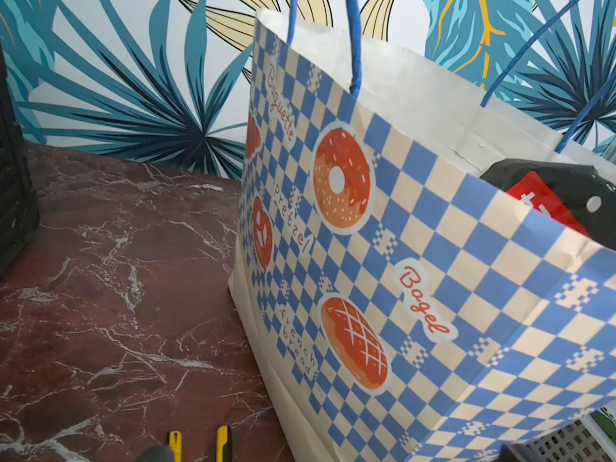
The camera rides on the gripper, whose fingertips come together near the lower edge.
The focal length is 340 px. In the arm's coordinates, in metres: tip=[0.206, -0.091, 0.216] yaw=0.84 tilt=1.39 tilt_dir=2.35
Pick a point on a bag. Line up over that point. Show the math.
Bag: pixel (444, 323)
Spot straight below the gripper: below the picture
Gap right in the picture ≈ 0.046 m
Gap up in the picture ≈ 0.055 m
Picture right, in the arm's axes = (cos(yaw), sin(yaw)) = (cos(0.84), sin(0.84)) = (0.667, 0.745)
Picture up, in the arm's axes = (-sin(yaw), cos(yaw)) = (-0.745, 0.667)
Move = gap right × picture right + gap up × picture up = 0.046 × (0.667, 0.745) + 0.055 × (-0.745, 0.667) = (-0.010, 0.071) m
New position = tip + move = (0.206, -0.091) + (-0.010, 0.071) = (0.196, -0.020) m
Length of the move = √((-0.010)² + 0.071²) = 0.072 m
Lined up to begin with (within 0.02 m)? 0.072 ≥ 0.02, so no
